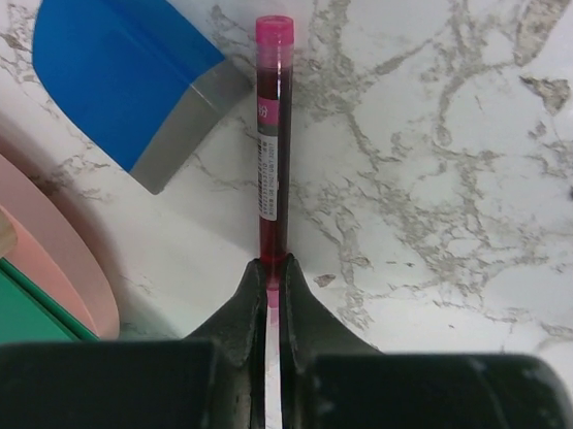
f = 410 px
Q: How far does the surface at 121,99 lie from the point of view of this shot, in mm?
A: 104
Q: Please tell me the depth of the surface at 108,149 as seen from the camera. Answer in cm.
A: 11.5
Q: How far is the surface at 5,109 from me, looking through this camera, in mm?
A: 154
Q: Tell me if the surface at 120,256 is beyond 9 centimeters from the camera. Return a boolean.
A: true
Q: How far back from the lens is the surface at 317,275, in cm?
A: 15.2
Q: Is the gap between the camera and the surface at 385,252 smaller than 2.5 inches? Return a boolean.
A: false
